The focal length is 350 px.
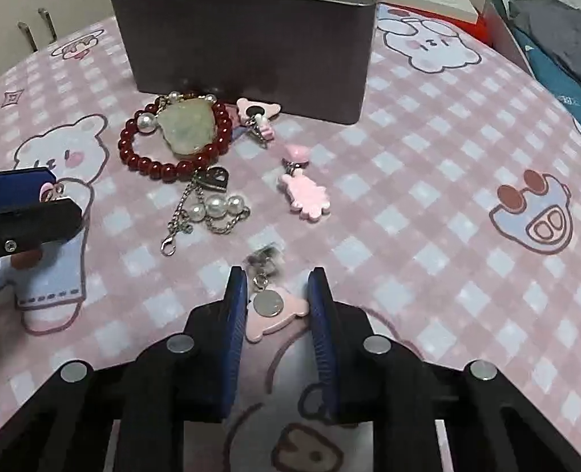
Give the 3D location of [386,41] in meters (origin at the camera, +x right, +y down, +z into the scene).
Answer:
(0.074, -0.144, 0.230)

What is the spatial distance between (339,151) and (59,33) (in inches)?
33.63

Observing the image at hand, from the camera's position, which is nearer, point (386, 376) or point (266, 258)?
point (386, 376)

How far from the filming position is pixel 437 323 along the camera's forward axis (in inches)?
4.86

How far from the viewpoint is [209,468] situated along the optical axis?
96mm

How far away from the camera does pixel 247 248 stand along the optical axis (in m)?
0.14

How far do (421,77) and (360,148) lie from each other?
0.09 meters

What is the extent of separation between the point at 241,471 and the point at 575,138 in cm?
27.4

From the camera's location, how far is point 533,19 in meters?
0.85

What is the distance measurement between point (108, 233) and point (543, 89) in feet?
1.02

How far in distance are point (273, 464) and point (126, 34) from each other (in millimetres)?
216

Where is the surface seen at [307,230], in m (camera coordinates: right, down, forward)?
(0.007, -0.002, 0.145)

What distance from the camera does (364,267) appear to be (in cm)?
13.7

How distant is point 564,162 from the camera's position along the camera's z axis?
0.17 meters

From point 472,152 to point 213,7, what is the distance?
0.505ft

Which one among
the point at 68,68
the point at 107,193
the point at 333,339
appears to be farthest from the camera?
the point at 68,68

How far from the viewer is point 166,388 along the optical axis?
66mm

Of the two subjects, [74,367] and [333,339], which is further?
[333,339]

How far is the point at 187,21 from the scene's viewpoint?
0.482 ft

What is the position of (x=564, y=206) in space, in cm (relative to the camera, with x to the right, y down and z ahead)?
(15.3, -1.0, 15.2)

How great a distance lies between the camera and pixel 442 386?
72 mm

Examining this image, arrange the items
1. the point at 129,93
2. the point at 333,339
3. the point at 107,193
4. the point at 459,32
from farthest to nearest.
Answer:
the point at 459,32 > the point at 129,93 > the point at 107,193 > the point at 333,339

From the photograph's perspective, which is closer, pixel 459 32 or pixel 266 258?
pixel 266 258
